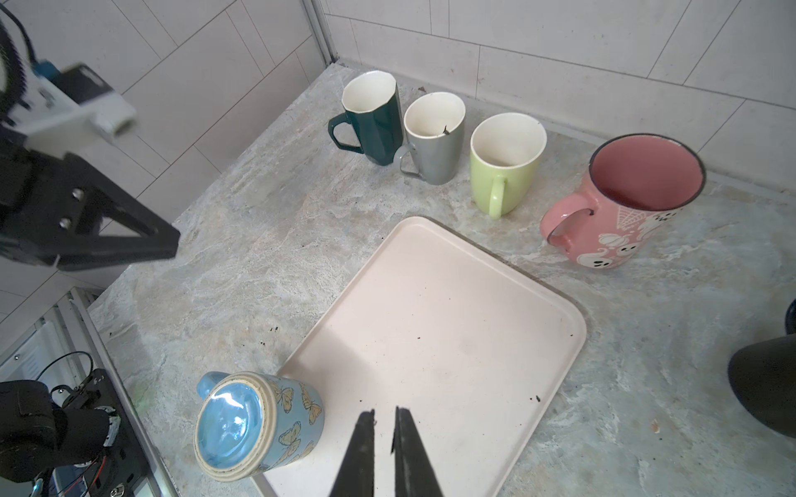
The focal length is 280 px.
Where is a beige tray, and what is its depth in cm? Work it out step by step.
Position in the image: (443, 335)
Endpoints: (309, 332), (519, 453)
Span in the image = √((519 - 309)² + (453 - 332)²) = 242 px
Actual span ≈ 28.0 cm
Distance from the camera = focal length × actual span / span in the image = 280 × 28.0 / 242 = 32.4 cm
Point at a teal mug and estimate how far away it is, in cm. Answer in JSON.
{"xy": [261, 413], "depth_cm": 24.9}
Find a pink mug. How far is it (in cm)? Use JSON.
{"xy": [645, 178], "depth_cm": 28.7}
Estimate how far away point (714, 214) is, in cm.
33.8
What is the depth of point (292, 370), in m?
0.378
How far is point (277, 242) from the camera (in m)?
0.481
